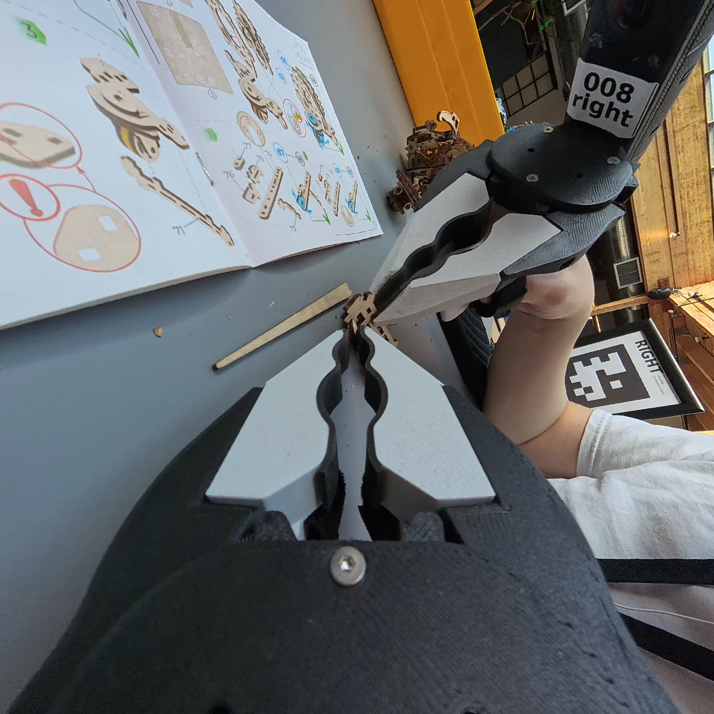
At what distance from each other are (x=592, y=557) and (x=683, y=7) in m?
0.186

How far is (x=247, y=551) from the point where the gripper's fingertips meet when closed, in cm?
11.3

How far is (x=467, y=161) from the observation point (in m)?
0.176

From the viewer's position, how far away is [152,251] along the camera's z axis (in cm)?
8.7

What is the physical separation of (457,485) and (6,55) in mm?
145

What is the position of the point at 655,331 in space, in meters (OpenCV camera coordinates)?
(0.721, -0.061, 0.723)

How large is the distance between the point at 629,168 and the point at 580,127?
3.8 centimetres

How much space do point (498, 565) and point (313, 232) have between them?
0.523 ft

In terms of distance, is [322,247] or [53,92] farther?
[322,247]

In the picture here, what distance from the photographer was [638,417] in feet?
2.225

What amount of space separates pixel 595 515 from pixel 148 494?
13.84 inches

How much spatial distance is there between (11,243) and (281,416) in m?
0.071

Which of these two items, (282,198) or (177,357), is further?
(282,198)

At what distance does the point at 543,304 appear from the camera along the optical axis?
21.1 centimetres

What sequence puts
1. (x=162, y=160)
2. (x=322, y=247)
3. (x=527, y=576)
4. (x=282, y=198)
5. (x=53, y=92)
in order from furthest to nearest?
1. (x=322, y=247)
2. (x=282, y=198)
3. (x=162, y=160)
4. (x=53, y=92)
5. (x=527, y=576)

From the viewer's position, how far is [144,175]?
0.091 metres

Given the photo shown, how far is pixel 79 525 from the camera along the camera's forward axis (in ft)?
0.235

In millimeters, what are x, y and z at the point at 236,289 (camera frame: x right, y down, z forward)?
(-49, -28, 123)

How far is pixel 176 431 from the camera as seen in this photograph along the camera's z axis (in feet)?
0.305

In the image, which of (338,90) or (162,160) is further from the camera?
(338,90)

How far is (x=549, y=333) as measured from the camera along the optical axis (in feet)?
0.870

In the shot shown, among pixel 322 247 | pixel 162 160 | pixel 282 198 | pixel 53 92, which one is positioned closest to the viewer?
pixel 53 92

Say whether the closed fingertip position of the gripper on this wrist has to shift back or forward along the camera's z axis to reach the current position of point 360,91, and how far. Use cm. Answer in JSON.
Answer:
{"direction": "forward", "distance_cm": 13.5}

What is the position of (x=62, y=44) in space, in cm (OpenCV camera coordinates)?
(-7.9, -8.4, 8.1)

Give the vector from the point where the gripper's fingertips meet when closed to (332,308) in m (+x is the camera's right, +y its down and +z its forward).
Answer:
(-0.014, -0.014, 0.021)

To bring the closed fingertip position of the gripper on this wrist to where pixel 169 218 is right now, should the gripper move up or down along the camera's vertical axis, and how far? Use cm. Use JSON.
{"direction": "up", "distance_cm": 2.9}

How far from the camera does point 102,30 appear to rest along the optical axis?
9.2 centimetres
